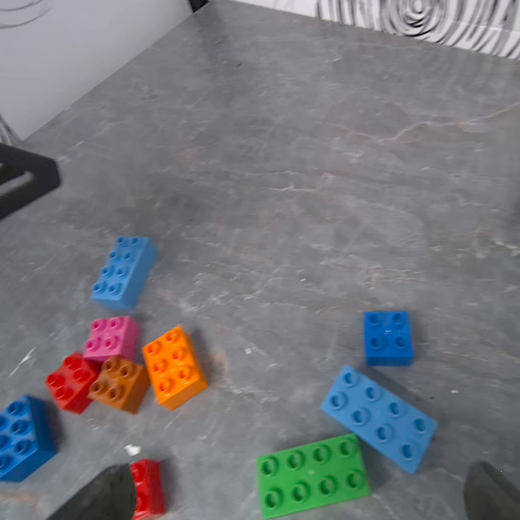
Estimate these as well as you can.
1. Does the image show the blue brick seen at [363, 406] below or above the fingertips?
above
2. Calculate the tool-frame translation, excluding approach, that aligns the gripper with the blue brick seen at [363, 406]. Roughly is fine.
40 millimetres to the right; 73 millimetres down
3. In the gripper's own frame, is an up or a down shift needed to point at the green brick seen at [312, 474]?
down
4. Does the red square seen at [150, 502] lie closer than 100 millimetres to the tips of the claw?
no
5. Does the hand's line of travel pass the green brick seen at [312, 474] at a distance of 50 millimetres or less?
no
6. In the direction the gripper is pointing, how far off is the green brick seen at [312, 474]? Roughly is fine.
73 millimetres
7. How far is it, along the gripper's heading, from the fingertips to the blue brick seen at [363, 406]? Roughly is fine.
100 millimetres
